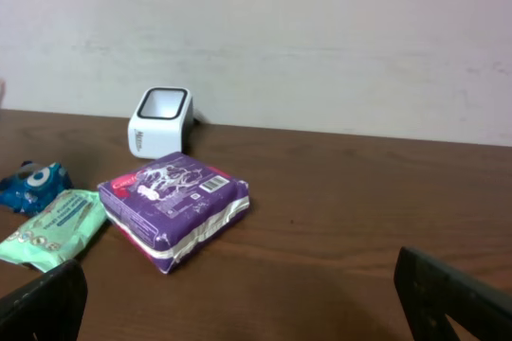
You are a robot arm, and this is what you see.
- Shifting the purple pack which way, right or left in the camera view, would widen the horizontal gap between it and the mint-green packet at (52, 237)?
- Right
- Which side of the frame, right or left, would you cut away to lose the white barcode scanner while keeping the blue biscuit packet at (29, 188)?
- Right
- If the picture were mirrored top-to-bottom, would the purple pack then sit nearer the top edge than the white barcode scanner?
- Yes
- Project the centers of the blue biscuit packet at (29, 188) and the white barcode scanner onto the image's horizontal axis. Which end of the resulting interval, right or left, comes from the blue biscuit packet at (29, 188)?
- Left
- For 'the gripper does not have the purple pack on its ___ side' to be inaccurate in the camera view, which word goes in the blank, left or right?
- Left
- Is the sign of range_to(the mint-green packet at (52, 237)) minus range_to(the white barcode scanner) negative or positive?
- Negative
